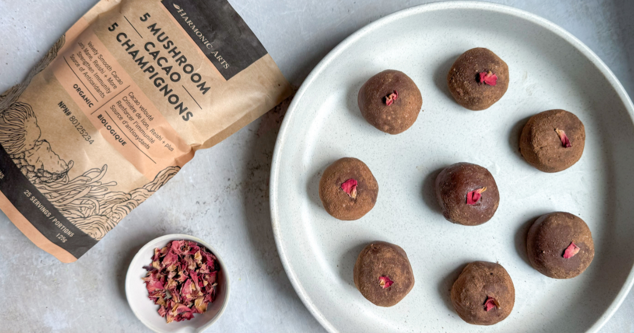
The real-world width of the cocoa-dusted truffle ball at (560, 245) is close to four centimetres.
